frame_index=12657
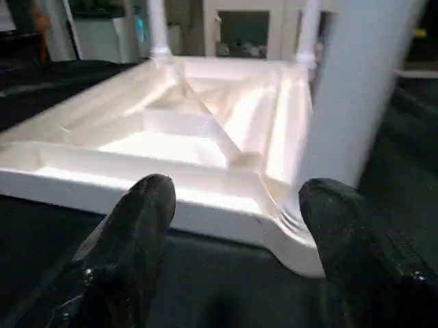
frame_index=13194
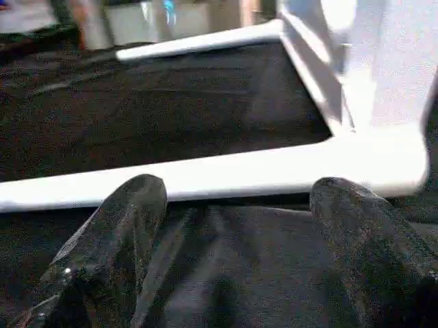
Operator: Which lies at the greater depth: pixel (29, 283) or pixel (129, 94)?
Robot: pixel (129, 94)
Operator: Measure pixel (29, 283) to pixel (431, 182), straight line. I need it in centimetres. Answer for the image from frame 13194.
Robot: 31 centimeters
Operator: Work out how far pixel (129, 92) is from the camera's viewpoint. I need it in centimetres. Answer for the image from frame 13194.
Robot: 48 centimeters
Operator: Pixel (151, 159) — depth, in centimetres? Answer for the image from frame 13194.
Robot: 30 centimeters
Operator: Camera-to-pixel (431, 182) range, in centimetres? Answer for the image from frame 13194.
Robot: 21 centimeters
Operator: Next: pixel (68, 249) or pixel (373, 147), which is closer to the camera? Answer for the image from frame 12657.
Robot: pixel (68, 249)
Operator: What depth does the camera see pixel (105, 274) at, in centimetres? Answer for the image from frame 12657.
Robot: 6 centimeters
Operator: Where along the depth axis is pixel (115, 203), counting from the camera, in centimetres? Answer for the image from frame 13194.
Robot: 8 centimeters
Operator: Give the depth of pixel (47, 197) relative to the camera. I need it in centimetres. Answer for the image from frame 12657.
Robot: 25 centimeters
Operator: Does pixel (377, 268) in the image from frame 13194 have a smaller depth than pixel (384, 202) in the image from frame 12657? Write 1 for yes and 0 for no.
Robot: 1
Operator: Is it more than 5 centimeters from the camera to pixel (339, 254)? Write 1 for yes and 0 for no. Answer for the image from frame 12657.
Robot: 1
